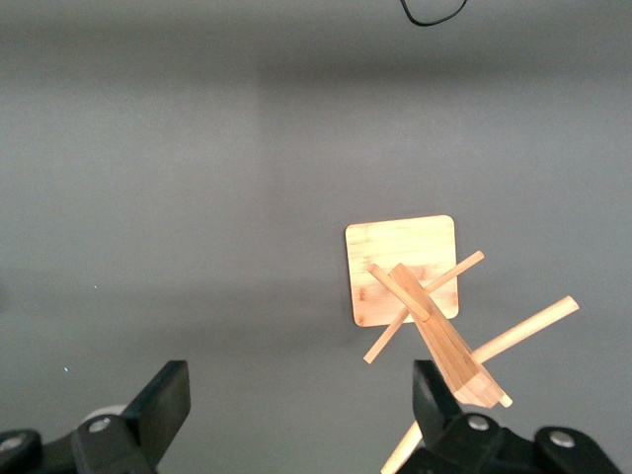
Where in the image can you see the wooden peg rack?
(420,295)

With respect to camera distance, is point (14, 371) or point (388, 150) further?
point (14, 371)

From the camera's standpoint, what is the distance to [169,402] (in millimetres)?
132

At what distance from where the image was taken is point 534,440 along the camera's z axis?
0.102 metres

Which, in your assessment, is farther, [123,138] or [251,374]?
[251,374]

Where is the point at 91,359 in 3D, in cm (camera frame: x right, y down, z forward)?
(-38.0, 20.3, 63.2)

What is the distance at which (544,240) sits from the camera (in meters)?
0.578

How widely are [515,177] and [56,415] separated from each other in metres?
0.845

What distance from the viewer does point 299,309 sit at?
0.606 meters

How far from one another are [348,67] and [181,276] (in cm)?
40.7

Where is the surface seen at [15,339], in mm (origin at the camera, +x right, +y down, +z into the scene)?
(-507, 168, 631)

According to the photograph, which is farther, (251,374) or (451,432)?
(251,374)

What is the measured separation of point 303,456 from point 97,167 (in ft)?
1.896

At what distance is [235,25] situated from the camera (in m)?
0.550

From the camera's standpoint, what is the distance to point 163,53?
0.559 m

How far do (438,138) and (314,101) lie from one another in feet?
0.628

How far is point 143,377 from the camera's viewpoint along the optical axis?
633 mm

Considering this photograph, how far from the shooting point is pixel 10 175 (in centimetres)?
59.3
